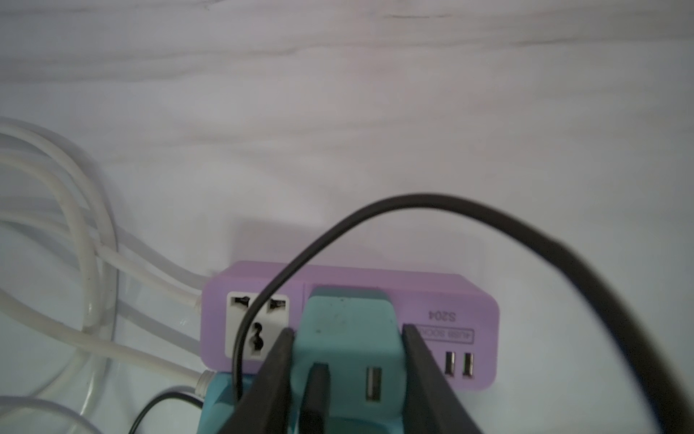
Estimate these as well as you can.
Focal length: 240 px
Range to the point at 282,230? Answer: 15.5 centimetres
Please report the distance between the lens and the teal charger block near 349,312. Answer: 10.4 centimetres
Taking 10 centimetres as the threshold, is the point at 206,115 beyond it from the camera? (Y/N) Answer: Y
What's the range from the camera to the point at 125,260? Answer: 15.2 centimetres
